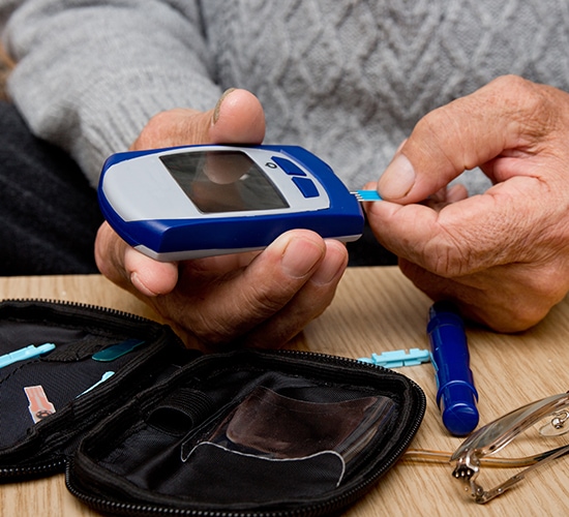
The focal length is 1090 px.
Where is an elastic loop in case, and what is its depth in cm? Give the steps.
Pixel: (181, 411)
Edges: (150, 424), (210, 399)
Size in pixels = sqrt((210 - 150)^2 + (424 - 399)^2) = 65 px
Real size: about 2.3 cm
Depth = focal length * real size / size in pixels = 1090 * 2.3 / 65 = 38.6 cm
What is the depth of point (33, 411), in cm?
38.2
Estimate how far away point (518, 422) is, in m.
0.38
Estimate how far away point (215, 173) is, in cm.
42.1
